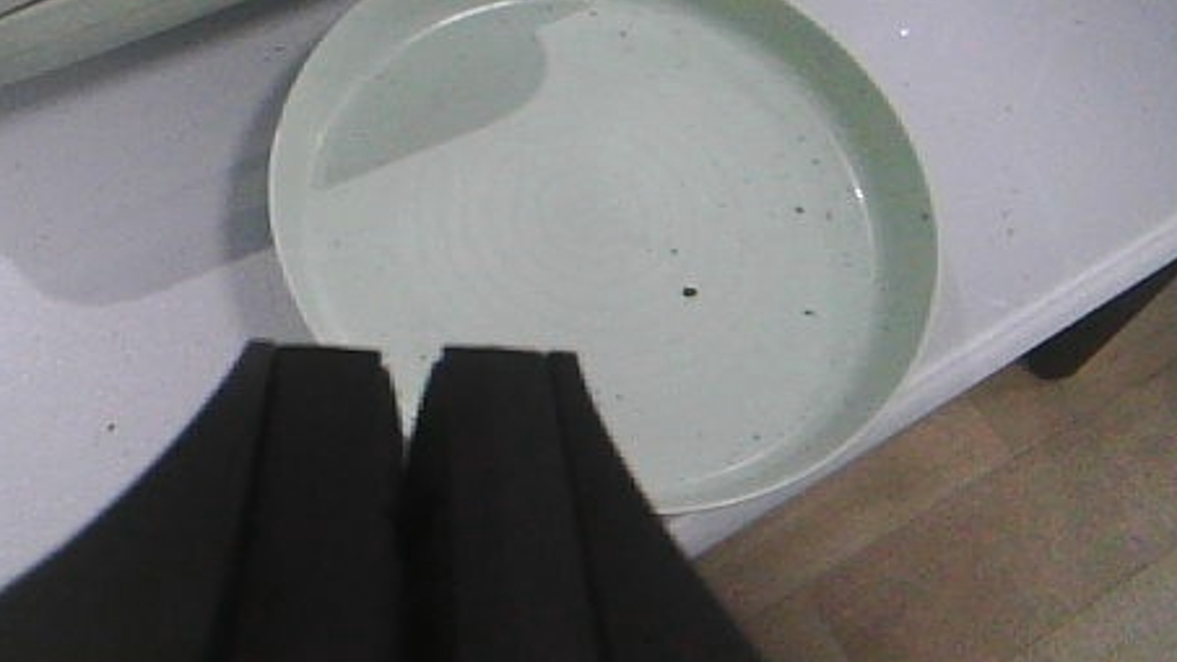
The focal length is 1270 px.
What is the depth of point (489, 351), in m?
0.111
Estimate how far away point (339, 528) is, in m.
0.088
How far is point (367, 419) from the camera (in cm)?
10.2
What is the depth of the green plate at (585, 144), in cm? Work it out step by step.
Physical size ≈ 18.4 cm
Edge pixels: (298, 78), (924, 333)
Apparent size = √((924 − 298)² + (333 − 78)²) = 676 px
Distance = focal length × physical size ÷ apparent size = 1270 × 18.4 ÷ 676 = 34.6 cm
